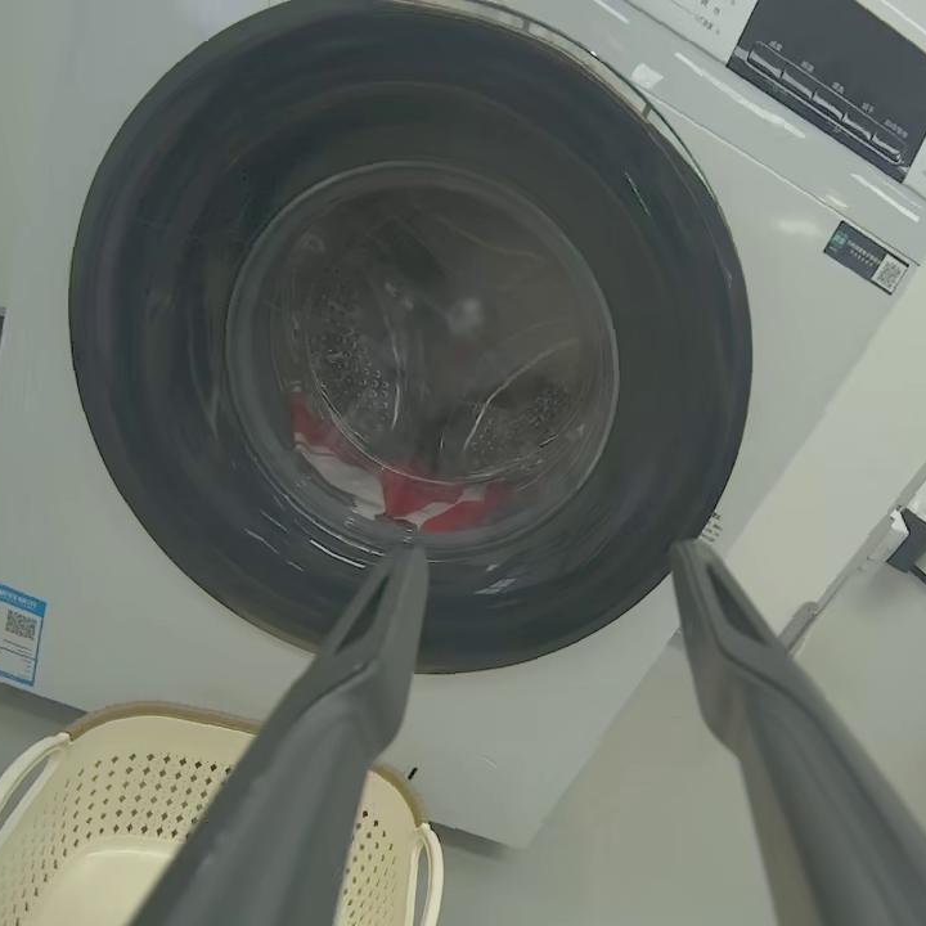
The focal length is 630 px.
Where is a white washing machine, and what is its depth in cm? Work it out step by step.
Pixel: (471, 255)
Edge pixels: (35, 213), (790, 455)
Apparent size = sqrt((790 - 35)**2 + (455 - 213)**2) = 793 px
Physical size ~ 54.6 cm
Depth = focal length * physical size / apparent size = 630 * 54.6 / 793 = 43.4 cm
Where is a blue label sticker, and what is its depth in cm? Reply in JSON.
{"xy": [3, 612], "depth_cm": 49.8}
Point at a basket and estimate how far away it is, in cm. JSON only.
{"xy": [129, 773], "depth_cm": 45.9}
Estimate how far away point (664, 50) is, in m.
0.38
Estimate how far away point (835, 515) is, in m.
1.12
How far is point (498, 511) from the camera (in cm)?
51.0
